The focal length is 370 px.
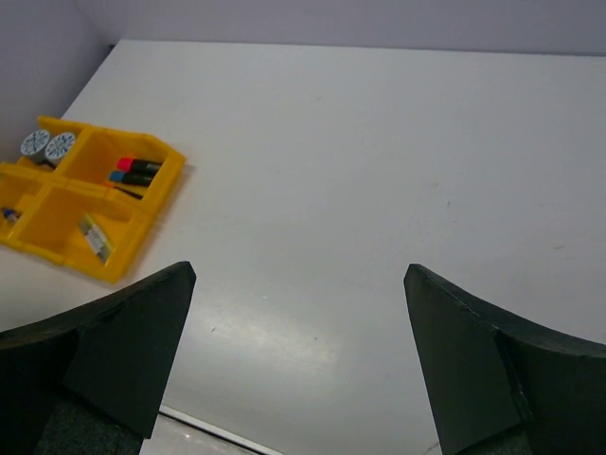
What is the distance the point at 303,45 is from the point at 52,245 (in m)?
0.603

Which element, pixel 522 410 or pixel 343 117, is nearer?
pixel 522 410

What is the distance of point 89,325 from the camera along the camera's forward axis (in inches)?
3.30

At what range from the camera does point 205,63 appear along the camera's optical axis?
805 mm

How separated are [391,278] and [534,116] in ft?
1.158

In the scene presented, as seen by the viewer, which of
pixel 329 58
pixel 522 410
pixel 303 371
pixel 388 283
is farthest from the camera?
pixel 329 58

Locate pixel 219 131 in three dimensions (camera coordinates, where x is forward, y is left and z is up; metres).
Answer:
(0.699, 0.173, 0.176)

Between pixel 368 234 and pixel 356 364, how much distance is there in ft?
0.591

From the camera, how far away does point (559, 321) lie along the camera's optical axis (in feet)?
1.437

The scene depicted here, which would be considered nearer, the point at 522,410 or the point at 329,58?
the point at 522,410

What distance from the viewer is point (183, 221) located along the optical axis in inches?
24.30

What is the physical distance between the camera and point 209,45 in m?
0.830

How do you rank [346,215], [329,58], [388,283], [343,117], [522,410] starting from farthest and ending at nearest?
[329,58] > [343,117] > [346,215] > [388,283] > [522,410]

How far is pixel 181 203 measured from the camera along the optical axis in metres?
0.636

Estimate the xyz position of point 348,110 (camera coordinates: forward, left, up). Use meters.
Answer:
(0.660, -0.067, 0.203)

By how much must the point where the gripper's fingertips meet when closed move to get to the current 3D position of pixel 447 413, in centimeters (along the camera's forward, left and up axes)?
(-4.4, -4.5, -3.5)

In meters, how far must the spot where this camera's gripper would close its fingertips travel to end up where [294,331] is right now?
0.368

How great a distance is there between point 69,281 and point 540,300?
69.7 cm

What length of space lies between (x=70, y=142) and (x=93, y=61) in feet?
1.267

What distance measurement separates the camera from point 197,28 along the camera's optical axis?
2.678ft

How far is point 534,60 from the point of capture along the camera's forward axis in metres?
0.633

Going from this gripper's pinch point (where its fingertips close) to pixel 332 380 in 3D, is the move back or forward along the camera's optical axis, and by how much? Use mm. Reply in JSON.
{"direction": "forward", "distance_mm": 309}

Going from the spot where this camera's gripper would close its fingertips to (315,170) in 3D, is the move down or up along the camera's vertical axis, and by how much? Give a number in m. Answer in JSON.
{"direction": "up", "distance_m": 0.109}

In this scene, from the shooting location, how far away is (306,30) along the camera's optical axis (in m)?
0.737

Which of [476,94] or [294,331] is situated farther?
[476,94]

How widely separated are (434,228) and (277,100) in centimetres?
38.5

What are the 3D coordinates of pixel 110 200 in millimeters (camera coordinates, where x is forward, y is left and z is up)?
(568, 309, 37)
